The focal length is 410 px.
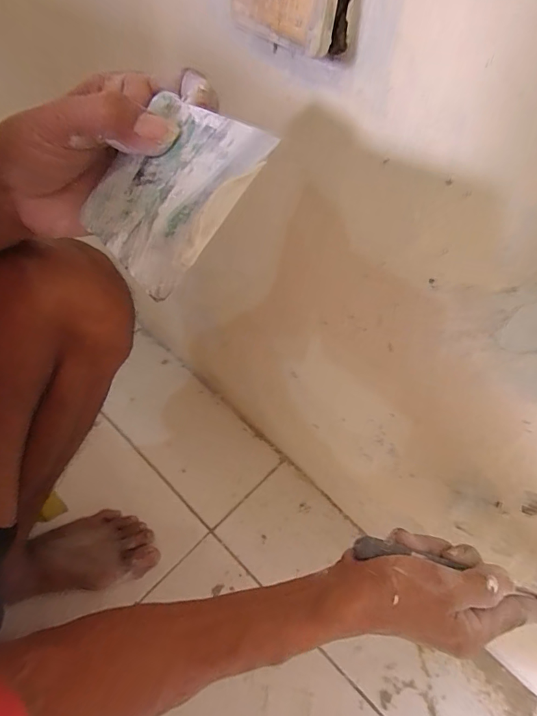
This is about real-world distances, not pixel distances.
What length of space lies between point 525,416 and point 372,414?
0.150 m

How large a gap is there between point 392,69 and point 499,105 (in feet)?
0.196

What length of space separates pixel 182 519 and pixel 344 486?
237 mm

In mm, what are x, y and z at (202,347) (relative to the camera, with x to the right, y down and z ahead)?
(-105, -17, 652)

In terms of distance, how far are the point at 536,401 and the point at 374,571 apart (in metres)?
0.155

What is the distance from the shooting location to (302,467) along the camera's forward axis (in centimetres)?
63.0

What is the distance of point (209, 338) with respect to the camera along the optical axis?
609 millimetres

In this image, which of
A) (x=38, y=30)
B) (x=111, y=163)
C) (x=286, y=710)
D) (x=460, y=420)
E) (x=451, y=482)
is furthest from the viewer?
(x=38, y=30)

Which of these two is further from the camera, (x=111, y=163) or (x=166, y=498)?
(x=166, y=498)

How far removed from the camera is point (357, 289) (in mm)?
328

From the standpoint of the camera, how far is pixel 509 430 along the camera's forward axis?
0.286m

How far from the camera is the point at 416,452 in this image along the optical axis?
38.2 cm

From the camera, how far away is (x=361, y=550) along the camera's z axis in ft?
1.003

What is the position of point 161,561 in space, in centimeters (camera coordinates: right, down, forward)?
(-14.2, 27.2, 54.6)

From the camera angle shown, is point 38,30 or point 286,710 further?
point 38,30

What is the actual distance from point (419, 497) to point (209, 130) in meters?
0.386

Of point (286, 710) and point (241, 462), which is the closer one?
point (286, 710)

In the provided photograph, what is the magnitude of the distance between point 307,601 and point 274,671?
0.270m

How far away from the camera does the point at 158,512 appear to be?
1.949ft

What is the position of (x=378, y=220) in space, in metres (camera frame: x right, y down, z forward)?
(0.074, -0.093, 0.276)

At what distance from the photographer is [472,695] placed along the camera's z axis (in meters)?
0.464

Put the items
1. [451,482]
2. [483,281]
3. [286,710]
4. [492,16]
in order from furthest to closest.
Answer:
[286,710]
[451,482]
[483,281]
[492,16]

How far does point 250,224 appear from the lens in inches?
14.81
